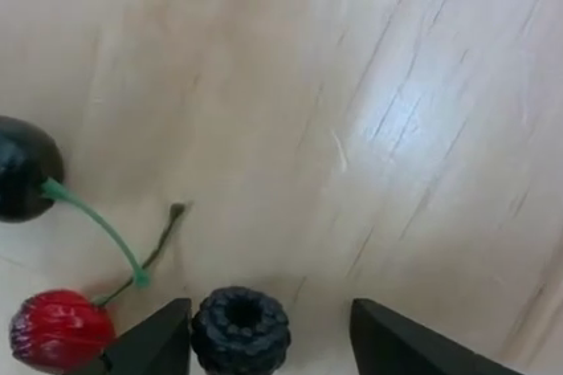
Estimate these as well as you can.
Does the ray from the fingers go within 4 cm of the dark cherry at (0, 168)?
no
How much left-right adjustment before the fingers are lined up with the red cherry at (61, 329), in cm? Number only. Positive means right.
-5.4
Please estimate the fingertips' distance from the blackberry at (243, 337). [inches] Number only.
0.4
